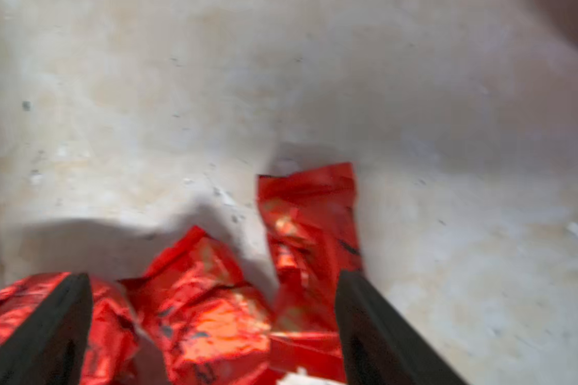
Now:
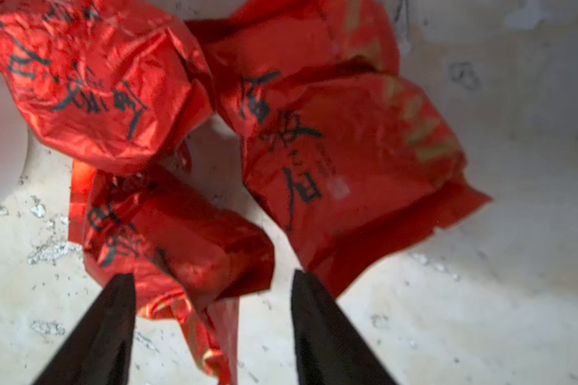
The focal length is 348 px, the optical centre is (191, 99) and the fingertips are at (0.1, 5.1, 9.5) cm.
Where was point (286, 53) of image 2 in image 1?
[176, 293]
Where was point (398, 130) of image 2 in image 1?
[248, 323]
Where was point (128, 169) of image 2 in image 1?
out of view
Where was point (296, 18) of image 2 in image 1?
[177, 269]
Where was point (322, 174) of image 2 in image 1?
[215, 363]
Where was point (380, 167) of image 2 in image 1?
[244, 350]
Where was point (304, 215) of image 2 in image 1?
out of view
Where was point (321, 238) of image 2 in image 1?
out of view
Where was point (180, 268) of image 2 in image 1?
out of view
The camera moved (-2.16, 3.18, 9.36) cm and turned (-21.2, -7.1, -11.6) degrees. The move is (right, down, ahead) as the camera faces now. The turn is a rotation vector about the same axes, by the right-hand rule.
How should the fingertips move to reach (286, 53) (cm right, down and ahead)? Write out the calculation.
Same point in image 1: (176, 293)
Lens distortion: small, but non-square pixels can throw off triangulation
Depth ~ 9.8 cm
Right of the camera = (x - centre x) * depth / focal length = (286 - 191) * 9.8 / 348 = 2.7 cm
Down from the camera = (y - centre y) * depth / focal length = (53 - 99) * 9.8 / 348 = -1.3 cm
Offset = (right, down, depth) - fingertips = (2.7, -1.3, 9.8) - (0.1, 5.1, 9.5) = (2.6, -6.4, 0.3) cm
Between the fingers? no
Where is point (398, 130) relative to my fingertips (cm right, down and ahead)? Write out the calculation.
Same point in image 1: (248, 323)
Lens distortion: small
With the camera's turn undone = (248, 323) rotated by (21.2, 7.1, 11.6) degrees = (253, 183)
Parallax in x = 253 - 398 = -145 px
Pixels from centre = 253 - 191 = 62 px
Depth = (focal length * move right - pixels from centre * move ahead) / parallax = (348 * (-2.16) - 62 * 9.36) / (-145) = (-751.68 - 580.32) / (-145) = -1332 / (-145) = 9.2 cm
Right of the camera = (x - centre x) * depth / focal length = (398 - 191) * 9.2 / 348 = 5.5 cm
Down from the camera = (y - centre y) * depth / focal length = (130 - 99) * 9.2 / 348 = 0.8 cm
Offset = (right, down, depth) - fingertips = (5.5, 0.8, 9.2) - (0.1, 5.1, 9.5) = (5.4, -4.3, -0.3) cm
Between the fingers? no
